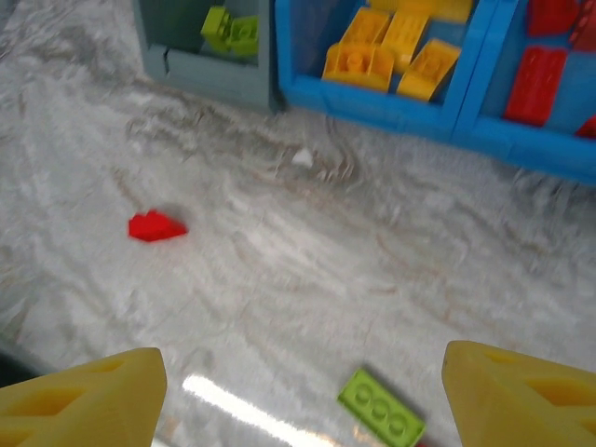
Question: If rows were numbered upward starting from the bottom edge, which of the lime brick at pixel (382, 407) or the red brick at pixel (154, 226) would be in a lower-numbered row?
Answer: The lime brick.

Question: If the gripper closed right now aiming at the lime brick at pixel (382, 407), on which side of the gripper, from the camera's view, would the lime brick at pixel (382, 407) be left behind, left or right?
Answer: Right.

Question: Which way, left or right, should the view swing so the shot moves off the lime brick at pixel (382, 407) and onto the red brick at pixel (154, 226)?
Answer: Left.

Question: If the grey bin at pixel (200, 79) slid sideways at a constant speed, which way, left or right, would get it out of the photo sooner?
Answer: Left.

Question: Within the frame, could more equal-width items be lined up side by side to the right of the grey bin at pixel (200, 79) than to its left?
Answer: Yes.

